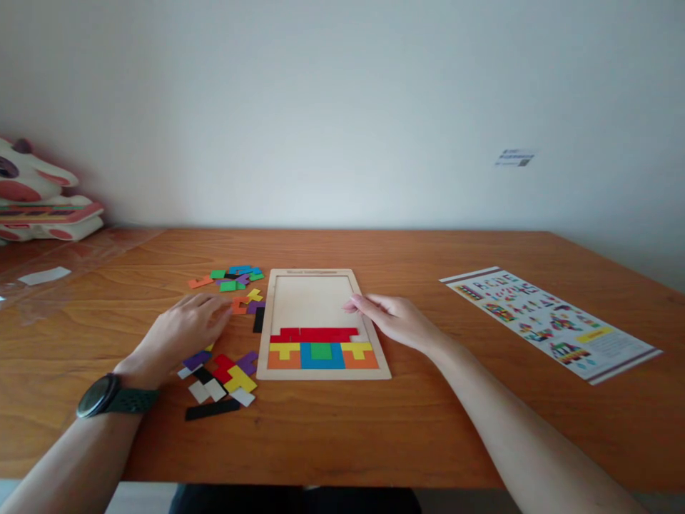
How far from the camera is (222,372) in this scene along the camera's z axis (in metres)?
0.270

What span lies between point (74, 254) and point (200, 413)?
610 millimetres

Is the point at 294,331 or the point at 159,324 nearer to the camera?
the point at 159,324

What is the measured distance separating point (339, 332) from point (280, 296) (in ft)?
0.442

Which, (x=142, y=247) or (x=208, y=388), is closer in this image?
(x=208, y=388)

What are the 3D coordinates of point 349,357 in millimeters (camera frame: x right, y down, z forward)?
(7, 190, 324)

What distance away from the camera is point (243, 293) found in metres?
0.399

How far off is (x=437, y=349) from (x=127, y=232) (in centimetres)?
83.8

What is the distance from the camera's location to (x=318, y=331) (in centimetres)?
35.2

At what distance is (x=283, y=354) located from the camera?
309 millimetres

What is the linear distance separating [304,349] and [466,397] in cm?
19.3

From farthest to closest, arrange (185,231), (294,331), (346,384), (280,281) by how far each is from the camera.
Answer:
(185,231) > (280,281) > (294,331) > (346,384)

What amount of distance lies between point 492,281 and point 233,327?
54.4 centimetres

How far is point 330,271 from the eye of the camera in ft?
1.615

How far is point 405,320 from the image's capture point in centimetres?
31.4

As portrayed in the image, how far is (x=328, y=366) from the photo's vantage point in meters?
0.308

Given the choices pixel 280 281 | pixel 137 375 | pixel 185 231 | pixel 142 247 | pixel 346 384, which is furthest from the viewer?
pixel 185 231

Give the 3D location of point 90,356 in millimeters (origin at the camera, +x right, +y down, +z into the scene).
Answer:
(-367, 195, 252)

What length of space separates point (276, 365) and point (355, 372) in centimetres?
10.7

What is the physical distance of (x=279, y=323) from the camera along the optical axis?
35.1 cm

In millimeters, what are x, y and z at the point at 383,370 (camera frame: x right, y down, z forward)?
(51, 203, 318)

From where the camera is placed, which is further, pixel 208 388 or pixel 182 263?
pixel 182 263

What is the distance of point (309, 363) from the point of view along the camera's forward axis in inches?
11.99
